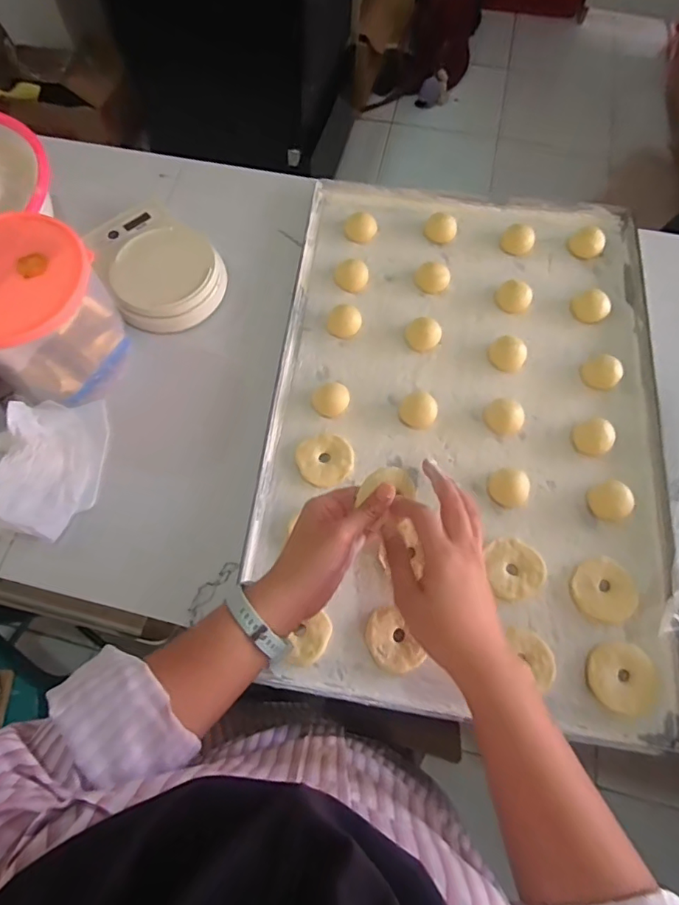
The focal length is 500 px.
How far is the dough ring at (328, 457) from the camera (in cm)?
53.7
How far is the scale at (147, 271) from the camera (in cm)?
62.3
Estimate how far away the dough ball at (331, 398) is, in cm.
55.8
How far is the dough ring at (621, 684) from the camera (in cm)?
45.7
